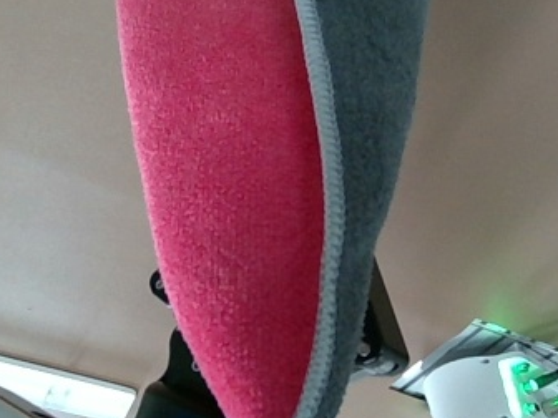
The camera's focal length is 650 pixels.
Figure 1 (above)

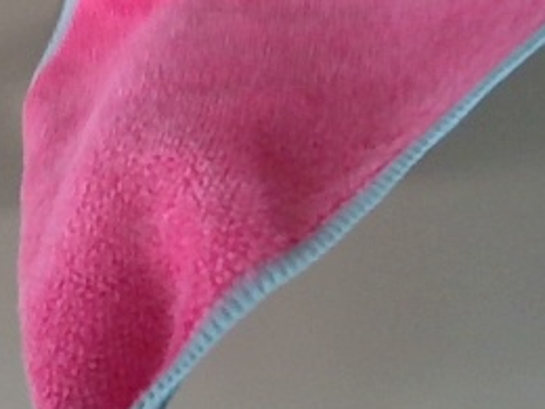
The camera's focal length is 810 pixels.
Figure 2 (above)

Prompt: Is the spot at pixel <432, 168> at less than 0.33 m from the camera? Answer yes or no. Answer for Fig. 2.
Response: no

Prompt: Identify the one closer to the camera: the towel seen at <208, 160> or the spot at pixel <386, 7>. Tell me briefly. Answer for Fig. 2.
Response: The towel seen at <208, 160>, it seems.

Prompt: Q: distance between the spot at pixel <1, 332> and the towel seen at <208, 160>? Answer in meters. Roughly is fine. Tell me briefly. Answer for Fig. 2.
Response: roughly 0.30 m

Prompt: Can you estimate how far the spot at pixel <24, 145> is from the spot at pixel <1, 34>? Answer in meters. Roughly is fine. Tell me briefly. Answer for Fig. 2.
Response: Roughly 0.05 m in a straight line.

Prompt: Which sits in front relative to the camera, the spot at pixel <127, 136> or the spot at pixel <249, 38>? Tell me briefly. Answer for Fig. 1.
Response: The spot at pixel <249, 38> sits closer.

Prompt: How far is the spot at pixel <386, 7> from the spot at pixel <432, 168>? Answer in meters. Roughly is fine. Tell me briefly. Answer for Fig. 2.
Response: Just about 0.10 m.

